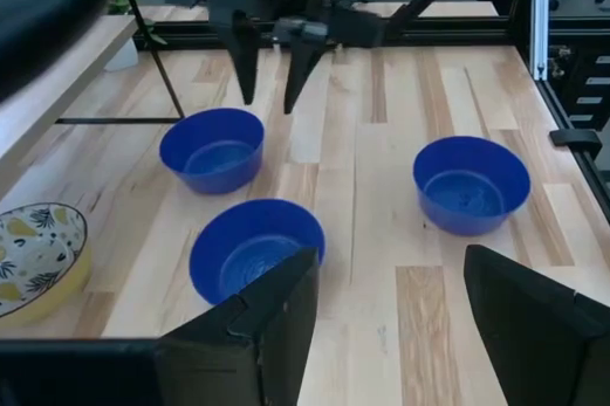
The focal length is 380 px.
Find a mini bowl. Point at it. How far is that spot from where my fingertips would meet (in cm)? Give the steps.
Where the fingertips would meet: pixel (395, 265), depth ≈ 11.0 cm
Mini bowl: pixel (471, 177), depth ≈ 45.5 cm
Ahead = object depth − fingertip depth = 45.5 − 11.0 = 34.5 cm
Right of the fingertips ≈ 12.2 cm
Down from the fingertips ≈ -4.5 cm
Distance = √(ahead² + right² + down²) = √(34.5² + 12.2² + (-4.5)²) = 36.9 cm
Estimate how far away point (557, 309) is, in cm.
6.8
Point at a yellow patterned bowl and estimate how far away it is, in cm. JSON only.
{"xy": [36, 253], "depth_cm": 37.6}
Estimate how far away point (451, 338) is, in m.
0.33
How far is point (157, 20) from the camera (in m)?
0.74
